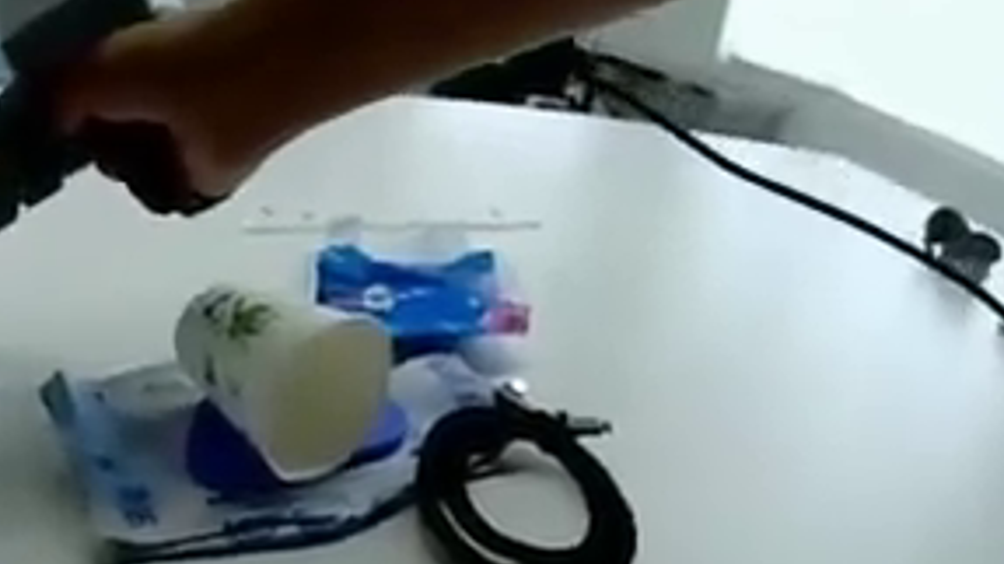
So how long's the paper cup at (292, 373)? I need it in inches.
Estimated 3.6 inches.
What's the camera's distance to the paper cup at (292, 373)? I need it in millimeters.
Depth: 289 millimeters.
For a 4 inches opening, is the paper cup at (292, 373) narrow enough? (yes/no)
Yes.
